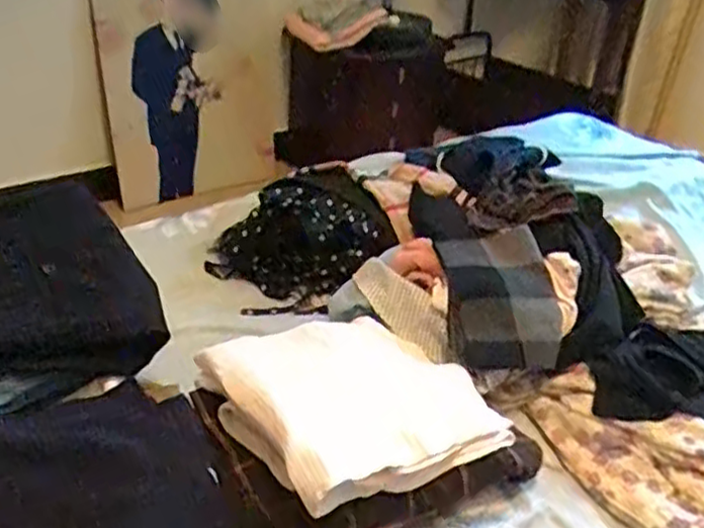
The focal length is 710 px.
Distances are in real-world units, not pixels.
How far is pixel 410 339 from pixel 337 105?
1617 mm

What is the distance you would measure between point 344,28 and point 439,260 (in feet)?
4.56

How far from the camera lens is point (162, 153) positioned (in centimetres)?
244.1

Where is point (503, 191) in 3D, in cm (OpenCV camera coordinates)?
(27.7, -13.3, 131.0)

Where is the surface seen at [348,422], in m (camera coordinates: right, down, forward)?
(-0.004, 0.182, 0.819)

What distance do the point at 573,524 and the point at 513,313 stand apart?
27.4 centimetres

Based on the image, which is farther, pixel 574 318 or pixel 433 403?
pixel 574 318

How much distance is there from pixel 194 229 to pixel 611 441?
2.578ft

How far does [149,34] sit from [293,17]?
42.4 centimetres

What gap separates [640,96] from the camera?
97.60 inches

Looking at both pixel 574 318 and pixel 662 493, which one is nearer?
pixel 662 493

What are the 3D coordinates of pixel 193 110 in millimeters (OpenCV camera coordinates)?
(-526, -509, 2370)

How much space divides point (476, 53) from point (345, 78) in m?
0.60

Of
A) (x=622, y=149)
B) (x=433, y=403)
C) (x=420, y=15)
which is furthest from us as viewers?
(x=420, y=15)

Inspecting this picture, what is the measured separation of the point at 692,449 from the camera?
86.1 cm

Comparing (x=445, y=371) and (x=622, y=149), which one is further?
(x=622, y=149)

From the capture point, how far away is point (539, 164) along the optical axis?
4.510 feet

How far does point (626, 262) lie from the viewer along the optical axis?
1.12m

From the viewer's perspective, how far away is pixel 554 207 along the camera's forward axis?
113.6 centimetres

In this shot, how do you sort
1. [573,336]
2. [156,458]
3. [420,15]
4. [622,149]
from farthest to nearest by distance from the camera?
[420,15]
[622,149]
[573,336]
[156,458]

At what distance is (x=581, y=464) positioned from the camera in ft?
2.93

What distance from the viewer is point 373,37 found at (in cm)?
230.9

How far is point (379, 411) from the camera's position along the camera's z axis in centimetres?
84.6
